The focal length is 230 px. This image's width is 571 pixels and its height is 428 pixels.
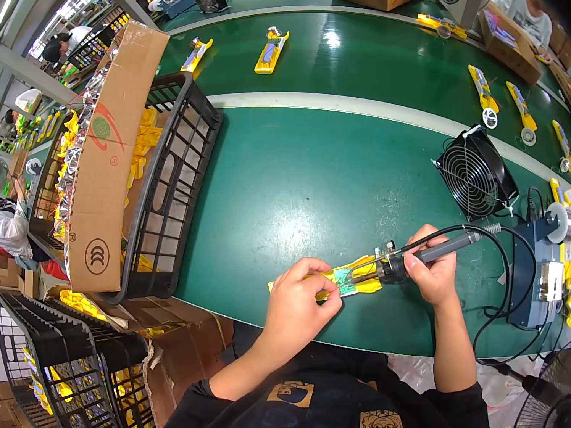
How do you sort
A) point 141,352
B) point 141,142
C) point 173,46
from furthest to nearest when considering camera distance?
1. point 173,46
2. point 141,142
3. point 141,352

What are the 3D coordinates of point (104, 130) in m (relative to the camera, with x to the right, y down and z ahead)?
(-0.224, -0.113, 0.215)

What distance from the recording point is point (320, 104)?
41.1 cm

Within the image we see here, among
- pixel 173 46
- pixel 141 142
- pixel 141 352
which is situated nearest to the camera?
pixel 141 352

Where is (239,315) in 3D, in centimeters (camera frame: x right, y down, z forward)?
(-7.3, 16.3, 34.5)

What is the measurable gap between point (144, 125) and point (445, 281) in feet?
1.971

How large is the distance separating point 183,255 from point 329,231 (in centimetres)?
25.9

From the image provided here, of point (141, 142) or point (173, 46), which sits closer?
point (141, 142)

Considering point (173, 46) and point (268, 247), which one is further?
point (173, 46)

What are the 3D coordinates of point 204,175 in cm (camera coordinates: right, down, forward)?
(-15.2, -7.5, 42.0)

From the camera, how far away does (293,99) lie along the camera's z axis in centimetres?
42.6

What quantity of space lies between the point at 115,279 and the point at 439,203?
0.511 meters

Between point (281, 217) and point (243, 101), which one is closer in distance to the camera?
point (281, 217)

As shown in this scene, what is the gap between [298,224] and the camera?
371 mm

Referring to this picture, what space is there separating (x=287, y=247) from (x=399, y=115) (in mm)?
328

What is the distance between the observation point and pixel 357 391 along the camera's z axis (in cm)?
24.8

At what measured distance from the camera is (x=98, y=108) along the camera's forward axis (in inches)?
7.82

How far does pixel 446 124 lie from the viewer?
0.361m

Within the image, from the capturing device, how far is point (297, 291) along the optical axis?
0.251 meters

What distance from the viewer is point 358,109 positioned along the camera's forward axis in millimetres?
399

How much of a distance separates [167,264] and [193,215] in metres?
0.106

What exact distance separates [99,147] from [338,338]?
43.2cm

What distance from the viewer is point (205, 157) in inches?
16.51
